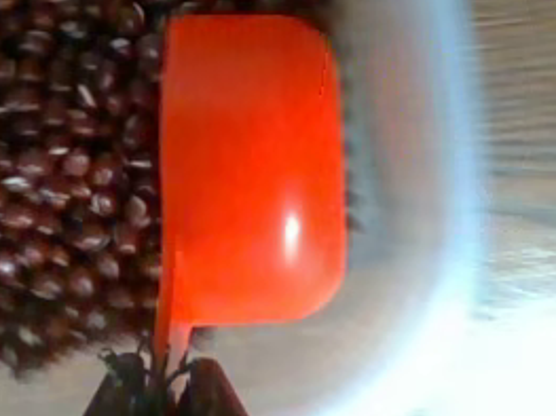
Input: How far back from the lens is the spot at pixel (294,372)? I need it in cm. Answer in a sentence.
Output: Its depth is about 19.5 centimeters.
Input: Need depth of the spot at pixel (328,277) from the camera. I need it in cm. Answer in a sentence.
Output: It's roughly 12.8 centimeters from the lens.
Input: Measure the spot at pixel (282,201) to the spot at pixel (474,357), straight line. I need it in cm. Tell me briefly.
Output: 10.8 centimeters
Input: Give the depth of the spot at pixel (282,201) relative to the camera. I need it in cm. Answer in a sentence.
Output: The spot at pixel (282,201) sits about 11.8 centimeters away.
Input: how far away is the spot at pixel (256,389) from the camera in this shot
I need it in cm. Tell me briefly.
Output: Close to 19.5 centimeters.
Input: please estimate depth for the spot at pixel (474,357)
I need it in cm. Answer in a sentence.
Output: The camera is 20.3 centimeters from the spot at pixel (474,357).
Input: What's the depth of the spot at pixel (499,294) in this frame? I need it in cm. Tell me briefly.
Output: Maybe 19.9 centimeters.
